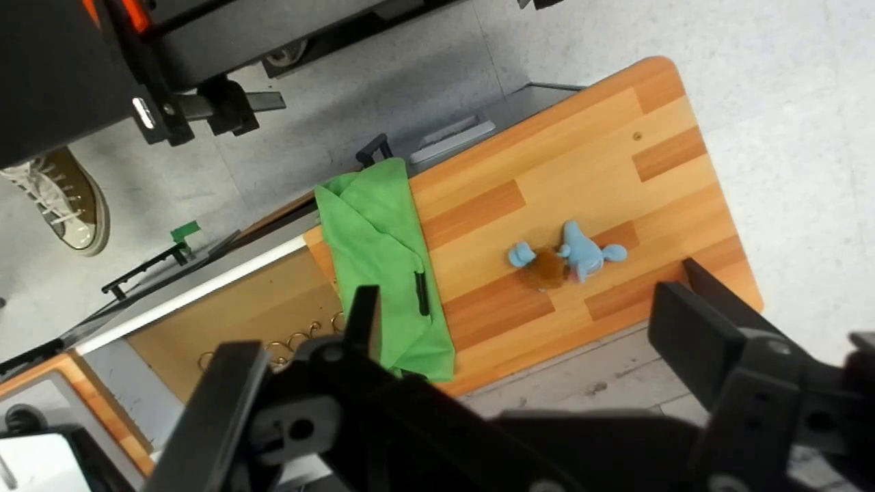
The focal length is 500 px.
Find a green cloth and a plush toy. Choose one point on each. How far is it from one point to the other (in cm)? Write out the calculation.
Green cloth: at (372, 233), depth ≈ 50.7 cm
Plush toy: at (566, 262), depth ≈ 50.1 cm
Gap in the image plane ≈ 19.7 cm
Depth gap = 50.7 - 50.1 = 0.6 cm
Straight-line distance = √(gap in the image plane² + depth gap²) = √(19.7² + 0.6²) = 19.7 cm
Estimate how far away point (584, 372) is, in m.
0.507
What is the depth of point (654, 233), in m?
0.499
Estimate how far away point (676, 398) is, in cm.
42.2
